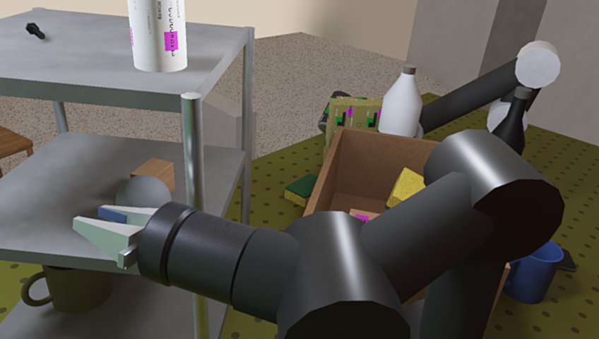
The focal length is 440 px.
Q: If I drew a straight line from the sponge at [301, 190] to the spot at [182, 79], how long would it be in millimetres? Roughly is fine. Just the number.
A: 610
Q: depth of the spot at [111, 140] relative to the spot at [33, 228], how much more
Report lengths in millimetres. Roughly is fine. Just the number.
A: 216
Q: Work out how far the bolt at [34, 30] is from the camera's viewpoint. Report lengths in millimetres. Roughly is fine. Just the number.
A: 508
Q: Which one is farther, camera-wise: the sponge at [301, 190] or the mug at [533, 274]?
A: sponge
